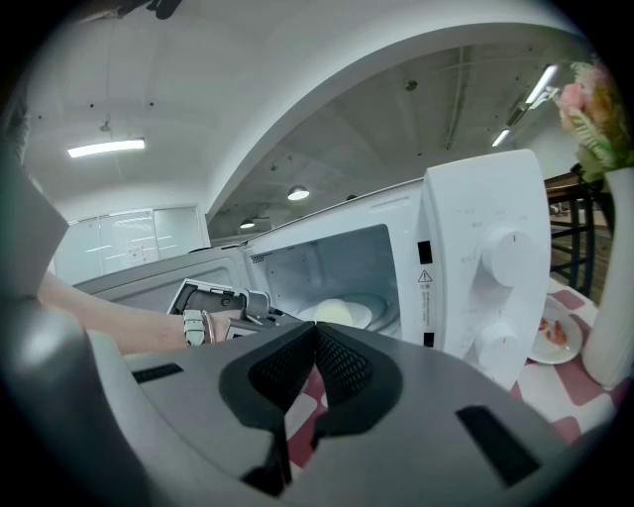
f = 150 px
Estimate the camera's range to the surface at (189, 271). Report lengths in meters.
Approx. 0.221 meters
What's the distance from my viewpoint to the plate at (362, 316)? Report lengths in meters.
Approx. 0.282 meters
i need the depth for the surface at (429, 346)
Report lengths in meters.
Approx. 0.135 meters
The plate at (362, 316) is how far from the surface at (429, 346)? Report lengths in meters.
Approx. 0.154 meters
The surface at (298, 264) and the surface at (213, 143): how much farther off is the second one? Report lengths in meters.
Approx. 1.596 meters
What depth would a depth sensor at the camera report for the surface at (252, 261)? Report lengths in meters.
Approx. 0.317 meters
